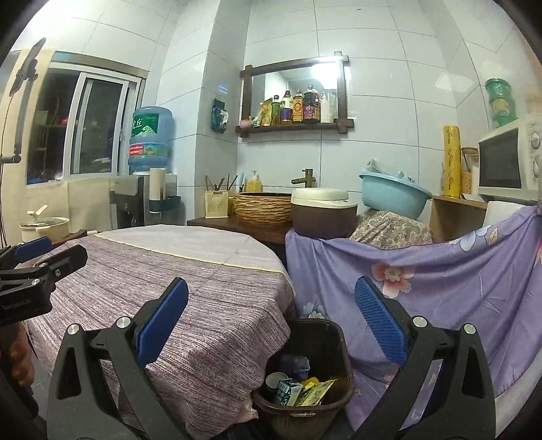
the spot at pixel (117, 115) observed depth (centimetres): 96.6
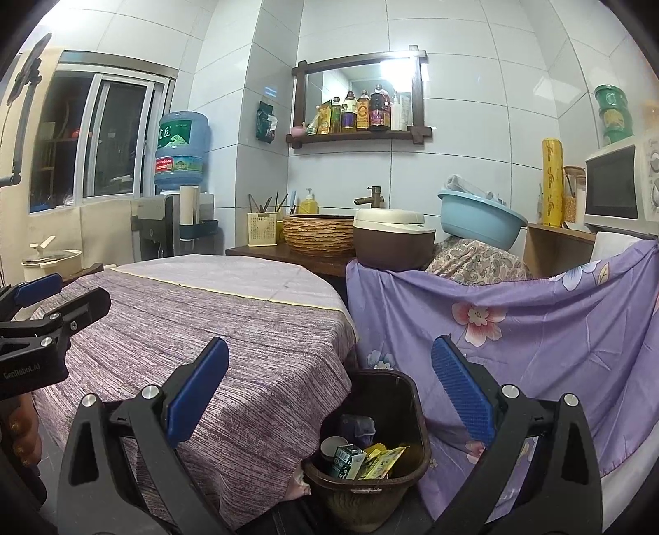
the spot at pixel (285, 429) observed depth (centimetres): 26.6
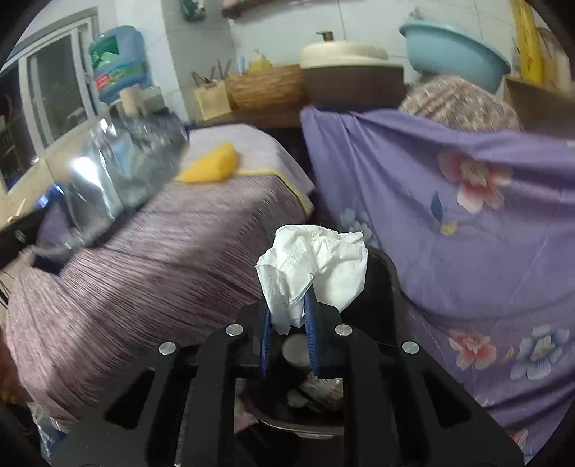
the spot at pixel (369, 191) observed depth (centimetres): 47.9
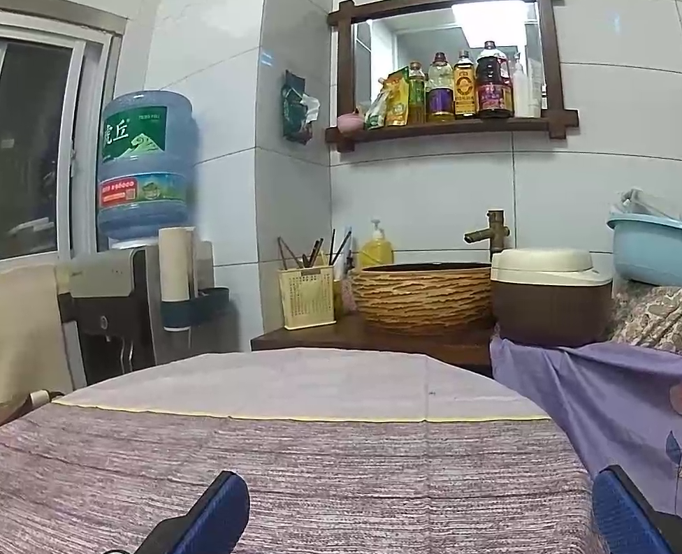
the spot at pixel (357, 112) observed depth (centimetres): 130.5
